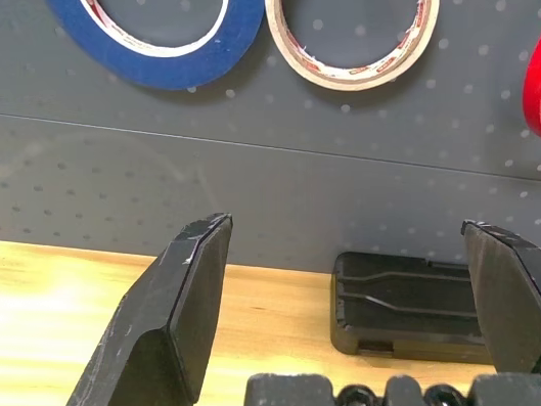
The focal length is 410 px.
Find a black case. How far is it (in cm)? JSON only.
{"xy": [401, 308], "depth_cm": 30.9}
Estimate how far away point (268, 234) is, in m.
0.335
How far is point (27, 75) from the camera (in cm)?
25.2
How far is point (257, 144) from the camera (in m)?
0.281
